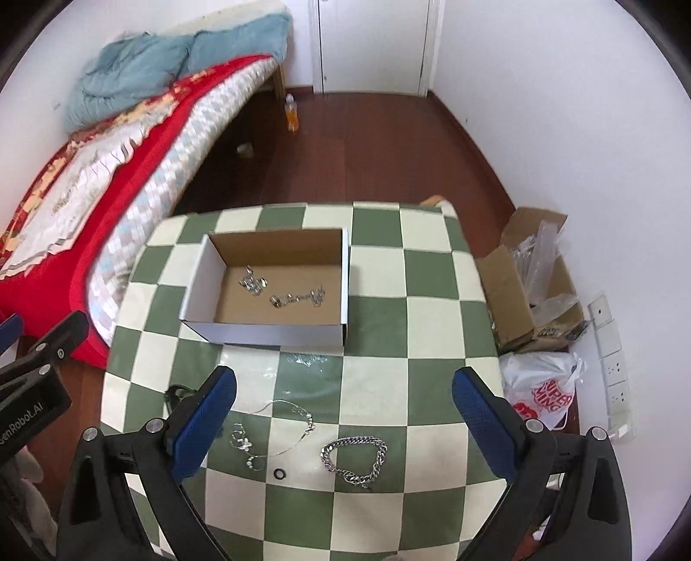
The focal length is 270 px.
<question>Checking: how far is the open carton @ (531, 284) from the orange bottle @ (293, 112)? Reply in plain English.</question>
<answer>A string stretched from the open carton @ (531, 284) to the orange bottle @ (293, 112) would measure 147 cm.</answer>
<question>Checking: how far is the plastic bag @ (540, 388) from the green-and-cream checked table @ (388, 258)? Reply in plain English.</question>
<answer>A string stretched from the plastic bag @ (540, 388) to the green-and-cream checked table @ (388, 258) would measure 55 cm.</answer>
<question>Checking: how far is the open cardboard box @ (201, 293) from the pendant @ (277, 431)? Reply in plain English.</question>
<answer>A string stretched from the open cardboard box @ (201, 293) to the pendant @ (277, 431) would measure 18 cm.</answer>
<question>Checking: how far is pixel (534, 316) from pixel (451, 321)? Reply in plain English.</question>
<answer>A string stretched from pixel (534, 316) to pixel (451, 321) would measure 59 cm.</answer>
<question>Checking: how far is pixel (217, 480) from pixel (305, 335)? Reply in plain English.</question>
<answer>A string stretched from pixel (217, 480) to pixel (305, 335) would measure 21 cm.</answer>
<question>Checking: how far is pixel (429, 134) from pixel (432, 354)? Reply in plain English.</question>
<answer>A string stretched from pixel (429, 134) to pixel (432, 354) would measure 154 cm.</answer>
